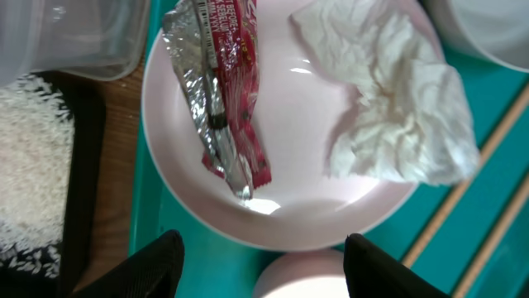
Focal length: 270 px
side offset from the jaws to the large plate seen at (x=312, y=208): right: 36 millimeters
the chopstick seen at (x=511, y=117) left or right of hand: right
Camera frame vertical offset sign from the gripper axis for the chopstick seen at (x=511, y=117): up
approach-axis distance from the gripper tips to the chopstick seen at (x=511, y=117): 107 millimeters
forward TCP travel left to the large plate: 92 millimeters
